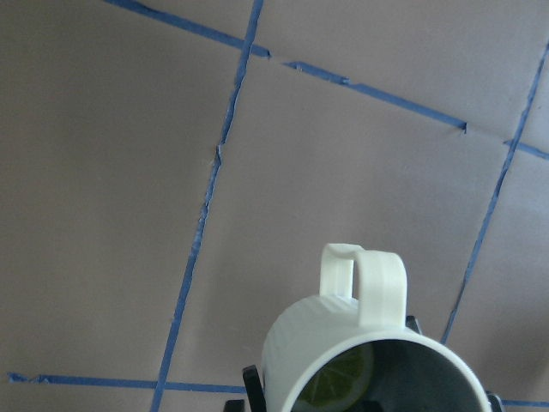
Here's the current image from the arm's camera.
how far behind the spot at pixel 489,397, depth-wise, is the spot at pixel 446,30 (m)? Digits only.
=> 0.264
